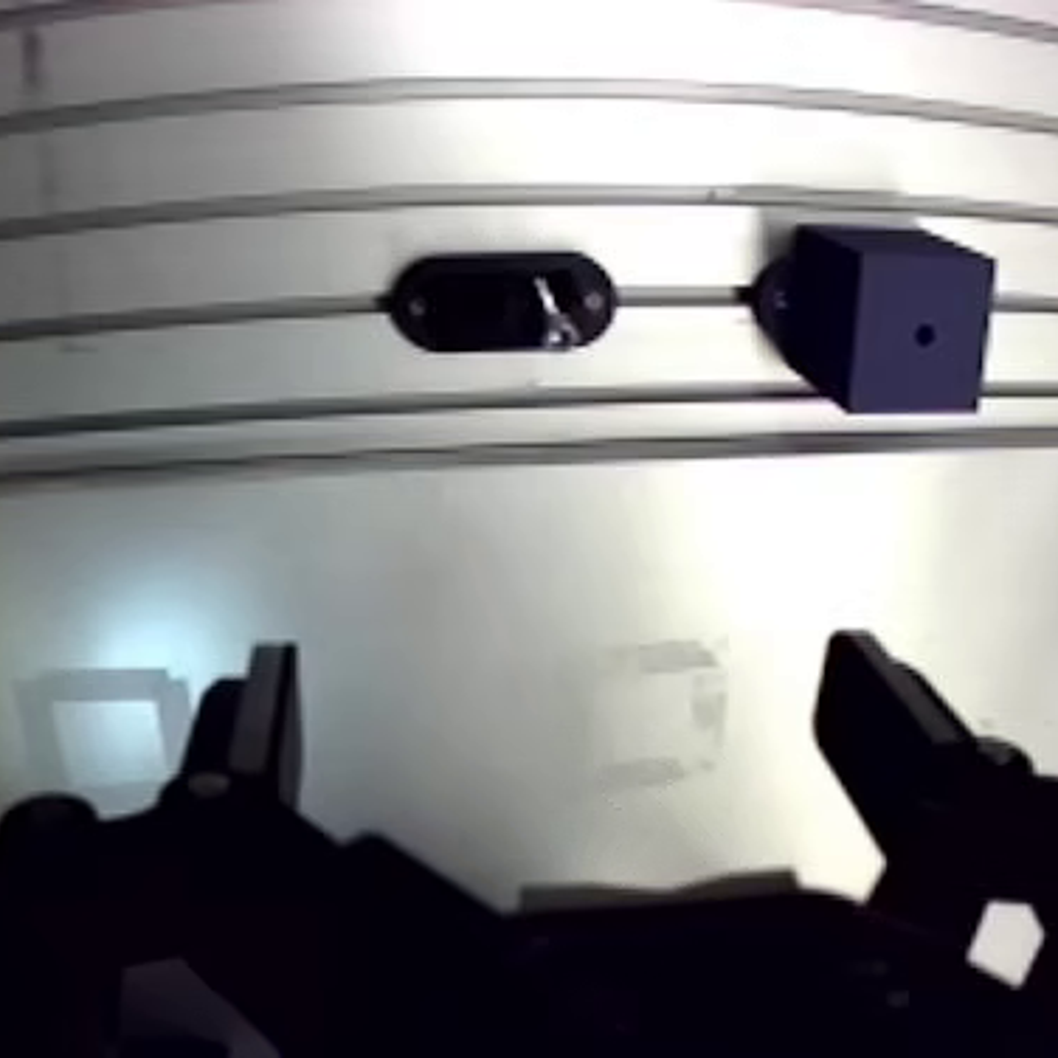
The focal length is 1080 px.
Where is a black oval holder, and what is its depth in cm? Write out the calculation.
Location: (454, 299)
Edge pixels: (381, 302), (617, 302)
Apparent size = 617 - 381 = 236 px
Real size ~ 11.0 cm
Distance from the camera = focal length * real size / apparent size = 1080 * 11.0 / 236 = 50.3 cm
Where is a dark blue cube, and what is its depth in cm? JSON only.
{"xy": [899, 319], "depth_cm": 43.3}
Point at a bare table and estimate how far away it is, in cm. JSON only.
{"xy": [310, 564], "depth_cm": 54.3}
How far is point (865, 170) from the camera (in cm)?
47.0
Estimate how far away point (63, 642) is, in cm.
55.3
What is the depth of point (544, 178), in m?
0.472
